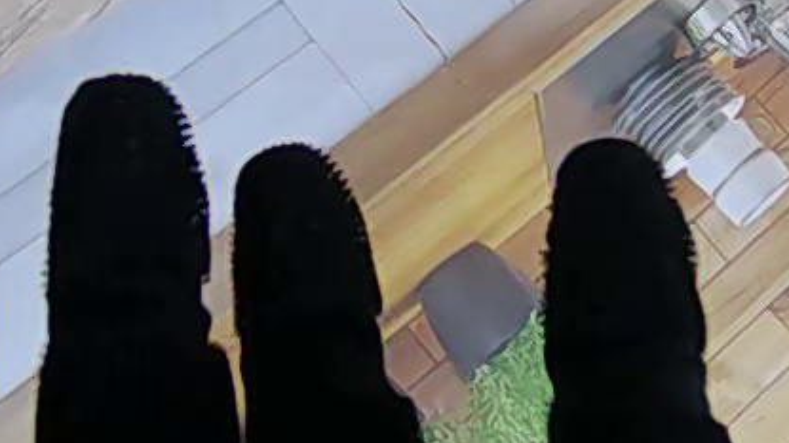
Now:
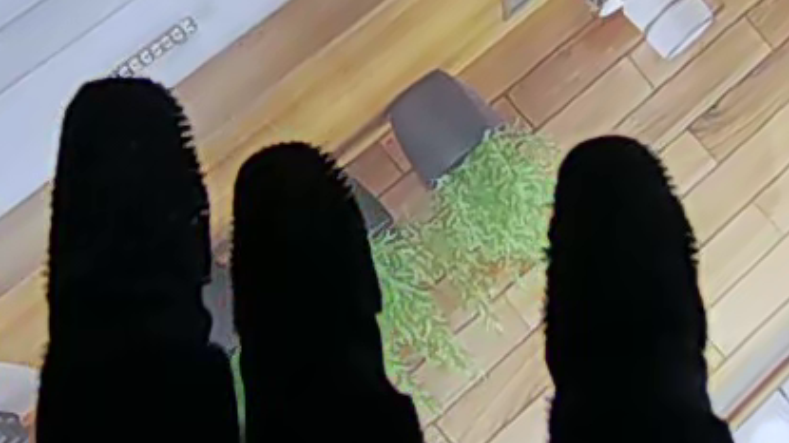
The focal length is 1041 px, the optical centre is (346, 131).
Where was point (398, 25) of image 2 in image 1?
[430, 192]
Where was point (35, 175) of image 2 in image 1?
[17, 369]
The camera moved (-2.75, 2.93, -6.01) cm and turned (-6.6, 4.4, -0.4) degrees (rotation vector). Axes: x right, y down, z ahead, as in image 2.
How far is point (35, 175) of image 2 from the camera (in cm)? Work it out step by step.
Match in image 1: (17, 369)
Lens distortion: small
Without the rotation = (17, 369) rotated by (6.6, -4.4, 0.4) degrees = (-67, 248)
Parallax in x = -67 − 35 = -102 px
Pixels from centre = -67 − 346 = -413 px
Depth = (focal length × move right − pixels from centre × move ahead) ÷ parallax = (1041 × (-2.75) − (-413) × (-6.01)) ÷ (-102) = (-2862.75 − 2482.13) ÷ (-102) = -5344.88 ÷ (-102) = 52.4 cm
